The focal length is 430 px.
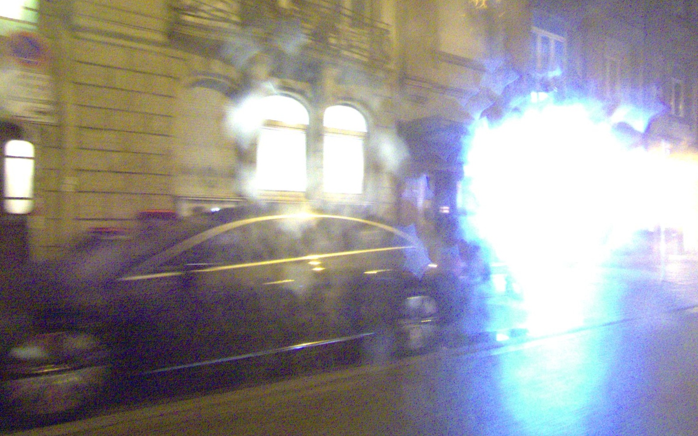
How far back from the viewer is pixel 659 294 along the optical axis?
8.25 meters

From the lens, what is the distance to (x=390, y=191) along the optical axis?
30.8ft

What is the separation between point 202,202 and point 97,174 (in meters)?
1.64

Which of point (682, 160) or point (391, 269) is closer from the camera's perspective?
point (391, 269)

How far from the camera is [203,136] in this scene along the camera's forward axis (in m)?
7.49

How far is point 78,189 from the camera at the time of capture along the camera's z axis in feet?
20.5

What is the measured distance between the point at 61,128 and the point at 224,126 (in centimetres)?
252

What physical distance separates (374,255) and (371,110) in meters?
5.49

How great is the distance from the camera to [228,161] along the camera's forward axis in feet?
25.4

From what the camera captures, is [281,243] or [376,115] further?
[376,115]

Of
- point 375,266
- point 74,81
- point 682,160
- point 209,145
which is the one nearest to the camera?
point 375,266

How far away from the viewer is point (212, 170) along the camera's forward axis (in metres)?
7.57

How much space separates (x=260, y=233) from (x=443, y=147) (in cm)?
628

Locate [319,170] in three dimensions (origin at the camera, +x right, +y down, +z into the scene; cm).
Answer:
(-58, -90, 848)

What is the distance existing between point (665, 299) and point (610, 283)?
1.59m

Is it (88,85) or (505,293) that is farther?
(505,293)

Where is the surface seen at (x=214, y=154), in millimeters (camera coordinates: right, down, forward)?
(-2409, -1090, 7600)

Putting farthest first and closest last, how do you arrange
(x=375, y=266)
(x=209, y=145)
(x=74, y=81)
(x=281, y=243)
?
(x=209, y=145), (x=74, y=81), (x=375, y=266), (x=281, y=243)

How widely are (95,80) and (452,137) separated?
23.2 feet

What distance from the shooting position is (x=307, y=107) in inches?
336

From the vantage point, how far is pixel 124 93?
21.4 feet

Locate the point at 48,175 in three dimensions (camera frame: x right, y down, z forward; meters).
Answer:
(-4.43, -0.60, 6.16)

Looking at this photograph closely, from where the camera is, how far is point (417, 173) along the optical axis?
31.6 ft
